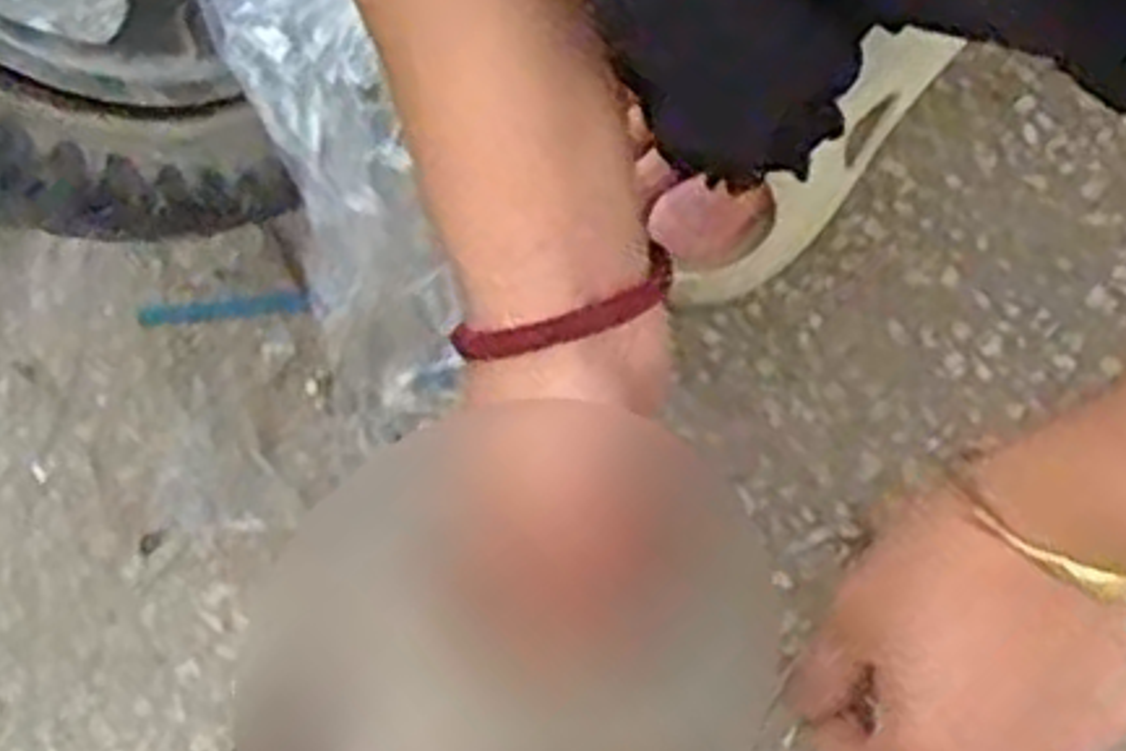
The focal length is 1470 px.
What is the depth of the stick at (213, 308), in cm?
53.9
